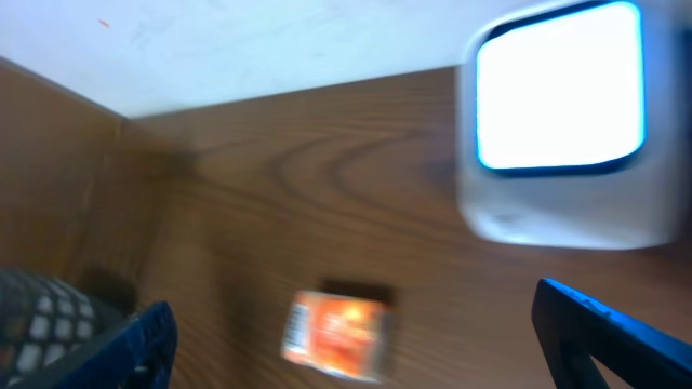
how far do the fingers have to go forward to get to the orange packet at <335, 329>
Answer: The along-axis distance from the fingertips to the orange packet at <335, 329> works out to 4.7 inches.
